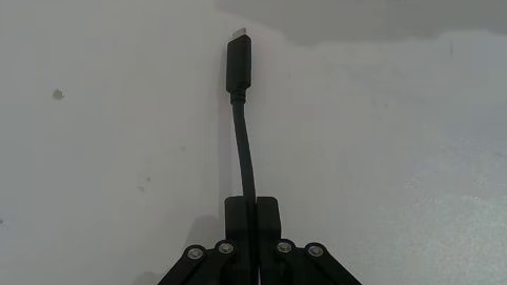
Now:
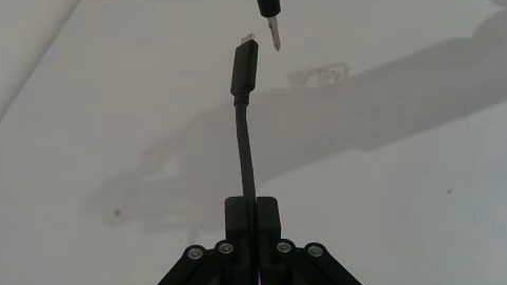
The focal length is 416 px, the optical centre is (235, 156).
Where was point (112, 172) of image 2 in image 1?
[71, 32]
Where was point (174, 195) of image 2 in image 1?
[157, 89]
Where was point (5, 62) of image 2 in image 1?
out of view
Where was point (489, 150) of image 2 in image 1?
out of view
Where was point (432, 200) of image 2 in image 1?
[503, 191]
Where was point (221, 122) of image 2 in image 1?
[244, 7]
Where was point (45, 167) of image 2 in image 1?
out of view
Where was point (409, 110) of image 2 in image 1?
[498, 67]
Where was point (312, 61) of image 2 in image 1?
out of view
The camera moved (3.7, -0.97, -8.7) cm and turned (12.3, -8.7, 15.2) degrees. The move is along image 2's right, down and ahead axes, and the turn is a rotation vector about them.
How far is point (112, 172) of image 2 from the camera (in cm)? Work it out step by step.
In image 1: (71, 32)
Lens distortion: small
Without the rotation = (71, 32) rotated by (-12.3, 8.7, -15.2) degrees = (130, 163)
Parallax in x = 130 − 112 = 18 px
Pixels from centre = 130 − 235 = -105 px
Depth = (focal length × move right − pixels from centre × move ahead) / parallax = (416 × 3.7 − (-105) × (-8.7)) / 18 = (1539.2 − 913.5) / 18 = 625.7 / 18 = 34.8 cm
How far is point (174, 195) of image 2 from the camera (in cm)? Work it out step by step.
In image 1: (157, 89)
Lens distortion: small
Without the rotation = (157, 89) rotated by (-12.3, 8.7, -15.2) degrees = (218, 192)
Parallax in x = 218 − 174 = 44 px
Pixels from centre = 218 − 235 = -17 px
Depth = (focal length × move right − pixels from centre × move ahead) / parallax = (416 × 3.7 − (-17) × (-8.7)) / 44 = (1539.2 − 147.9) / 44 = 1391.3 / 44 = 31.6 cm
